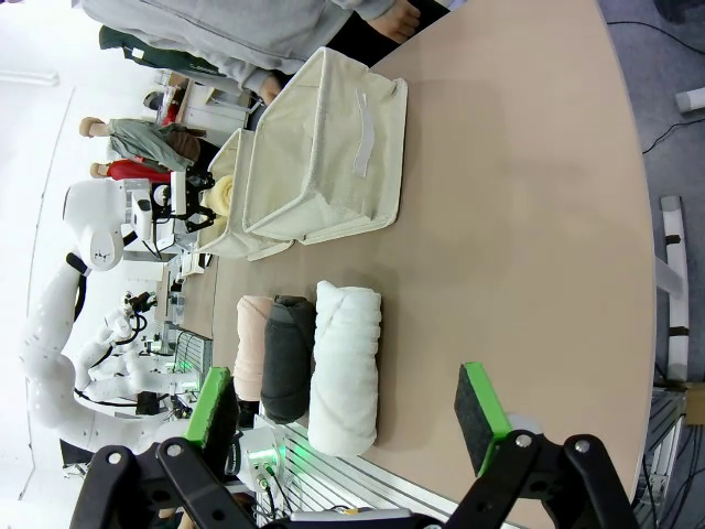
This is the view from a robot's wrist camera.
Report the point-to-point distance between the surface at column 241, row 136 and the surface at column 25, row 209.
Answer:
4.72 metres.
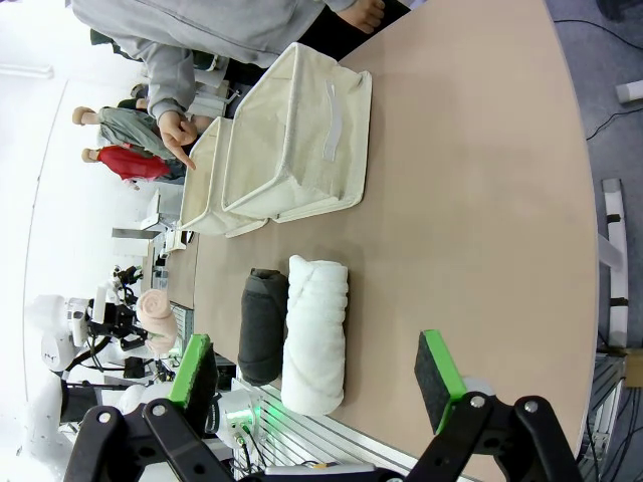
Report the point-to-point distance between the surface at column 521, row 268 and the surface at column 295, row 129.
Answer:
0.31 metres.
